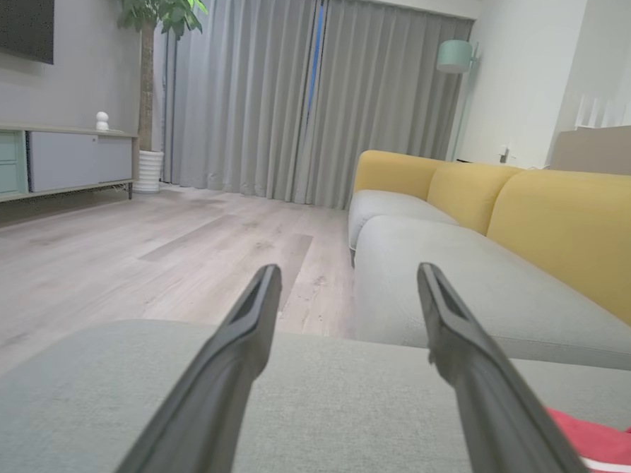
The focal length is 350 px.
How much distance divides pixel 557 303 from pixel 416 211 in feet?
4.04

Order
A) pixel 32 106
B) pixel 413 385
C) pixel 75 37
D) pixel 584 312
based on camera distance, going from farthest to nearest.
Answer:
1. pixel 75 37
2. pixel 32 106
3. pixel 584 312
4. pixel 413 385

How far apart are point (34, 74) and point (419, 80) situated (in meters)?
3.04

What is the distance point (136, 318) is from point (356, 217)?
1.21 meters

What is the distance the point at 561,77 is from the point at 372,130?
79.39 inches

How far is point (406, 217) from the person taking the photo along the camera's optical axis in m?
1.62

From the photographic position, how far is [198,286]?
140.3 cm

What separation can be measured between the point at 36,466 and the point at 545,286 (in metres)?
0.94

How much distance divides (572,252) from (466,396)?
1.17 meters

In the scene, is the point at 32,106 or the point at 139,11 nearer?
the point at 32,106

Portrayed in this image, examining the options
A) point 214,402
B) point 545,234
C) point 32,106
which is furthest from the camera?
point 32,106

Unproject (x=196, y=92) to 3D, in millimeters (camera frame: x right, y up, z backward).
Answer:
(-1182, 1441, -3590)

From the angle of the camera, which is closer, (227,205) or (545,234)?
(545,234)

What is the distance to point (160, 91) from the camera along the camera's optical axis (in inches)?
141.94

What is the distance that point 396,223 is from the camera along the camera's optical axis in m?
1.38

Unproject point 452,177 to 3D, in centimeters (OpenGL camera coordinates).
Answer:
(89.8, 38.9, -220.7)

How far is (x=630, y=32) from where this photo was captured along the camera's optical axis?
5.002 ft

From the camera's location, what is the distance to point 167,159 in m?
3.73

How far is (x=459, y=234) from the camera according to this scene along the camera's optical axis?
1.29 m

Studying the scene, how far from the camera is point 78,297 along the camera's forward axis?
1.21 m

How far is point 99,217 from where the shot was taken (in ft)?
7.15

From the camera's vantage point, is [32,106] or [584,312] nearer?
[584,312]

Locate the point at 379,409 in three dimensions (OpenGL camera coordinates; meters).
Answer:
(0.059, -0.161, -0.311)
